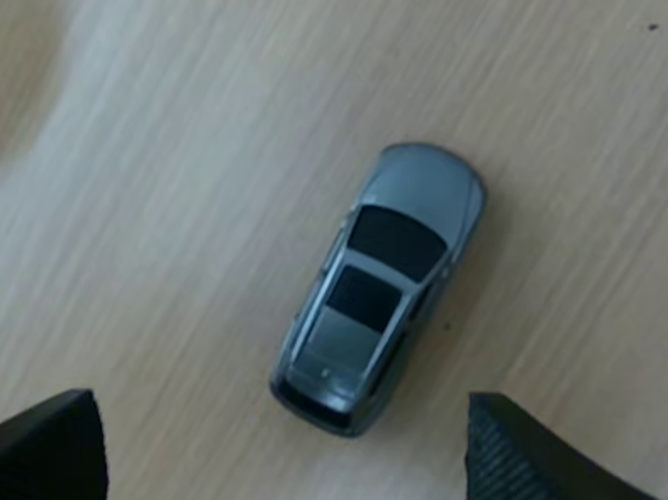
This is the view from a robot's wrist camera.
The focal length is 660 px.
Jaw opening for the small grey car? Reply in plain English. -> Something like 1.0 inches.
Actual length of the small grey car, please. Reply in plain English. -> It measures roughly 2.5 inches.
